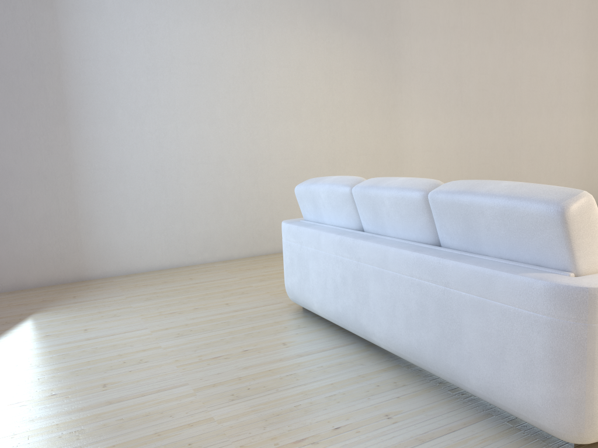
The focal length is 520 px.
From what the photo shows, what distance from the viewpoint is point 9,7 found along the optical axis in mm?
3995

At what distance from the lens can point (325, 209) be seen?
9.71ft

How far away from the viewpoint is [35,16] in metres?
4.08

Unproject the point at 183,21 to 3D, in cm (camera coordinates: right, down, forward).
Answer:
(-103, -180, 461)

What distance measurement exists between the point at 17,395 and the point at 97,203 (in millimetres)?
2390

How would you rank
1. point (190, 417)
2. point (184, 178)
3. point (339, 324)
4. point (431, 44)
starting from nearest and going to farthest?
point (190, 417), point (339, 324), point (184, 178), point (431, 44)

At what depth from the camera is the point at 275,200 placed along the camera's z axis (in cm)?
520

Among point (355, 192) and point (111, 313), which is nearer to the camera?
point (355, 192)

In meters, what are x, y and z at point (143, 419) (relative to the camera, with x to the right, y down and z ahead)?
(-0.60, 0.76, 2.01)

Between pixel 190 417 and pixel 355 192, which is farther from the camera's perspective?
pixel 355 192

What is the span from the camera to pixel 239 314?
3296 mm

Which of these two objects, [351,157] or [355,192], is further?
[351,157]

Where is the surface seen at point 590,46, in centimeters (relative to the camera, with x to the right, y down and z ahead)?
(403, -246, 717)

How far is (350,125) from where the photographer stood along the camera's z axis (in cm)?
552

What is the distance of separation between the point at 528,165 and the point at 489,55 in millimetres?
1555

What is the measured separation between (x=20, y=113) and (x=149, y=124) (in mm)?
1006

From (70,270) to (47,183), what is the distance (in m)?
0.76

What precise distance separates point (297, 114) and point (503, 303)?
12.5 feet

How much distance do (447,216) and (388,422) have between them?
2.70 feet

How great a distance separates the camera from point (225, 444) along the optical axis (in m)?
1.81

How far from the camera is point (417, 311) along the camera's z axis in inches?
84.8

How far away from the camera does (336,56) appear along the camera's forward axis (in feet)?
17.6

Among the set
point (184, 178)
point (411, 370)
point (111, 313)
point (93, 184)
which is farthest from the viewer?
point (184, 178)
